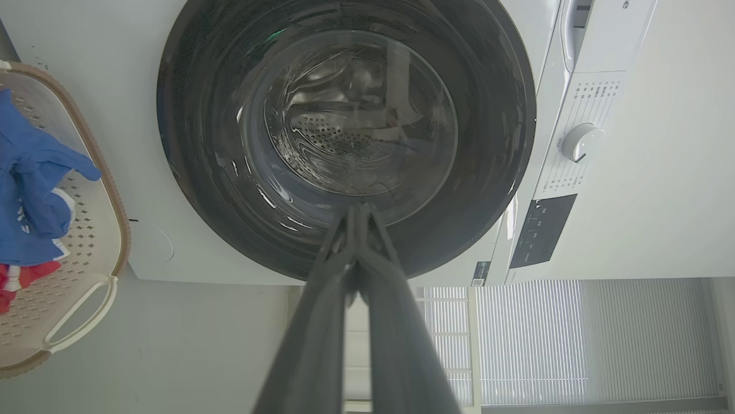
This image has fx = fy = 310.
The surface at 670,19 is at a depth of 14.2 in.
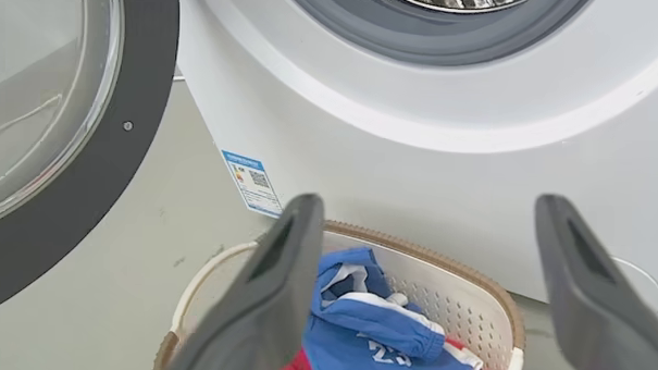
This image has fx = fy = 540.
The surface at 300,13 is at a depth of 20.3 in.
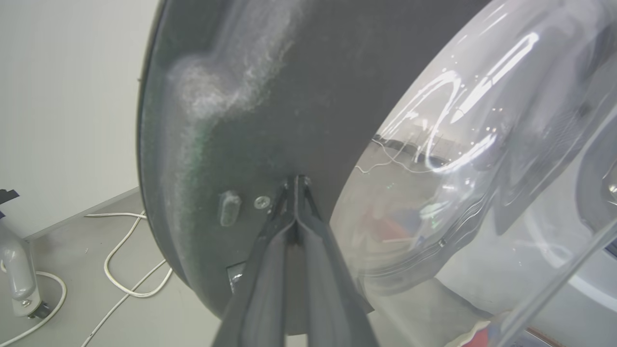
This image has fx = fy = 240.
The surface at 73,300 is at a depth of 22.1 in.
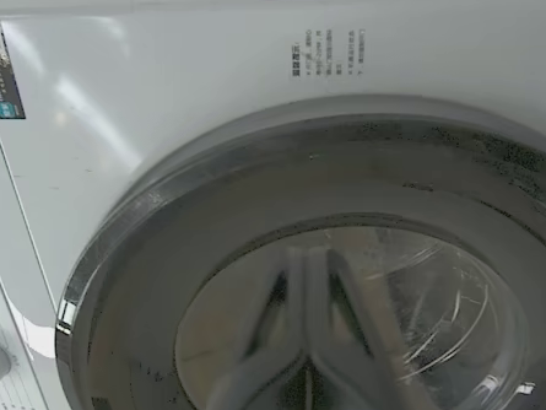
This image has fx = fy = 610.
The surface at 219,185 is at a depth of 15.0 in.
